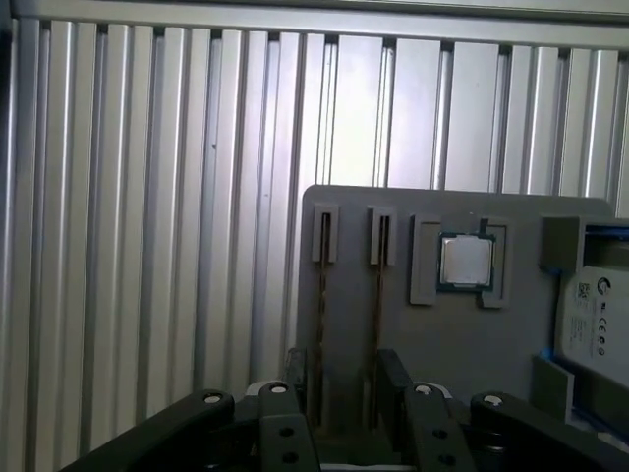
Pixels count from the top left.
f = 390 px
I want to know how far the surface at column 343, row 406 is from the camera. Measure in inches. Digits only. 10.3
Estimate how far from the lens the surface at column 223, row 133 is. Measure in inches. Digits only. 10.5
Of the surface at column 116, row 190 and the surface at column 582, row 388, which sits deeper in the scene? surface at column 116, row 190
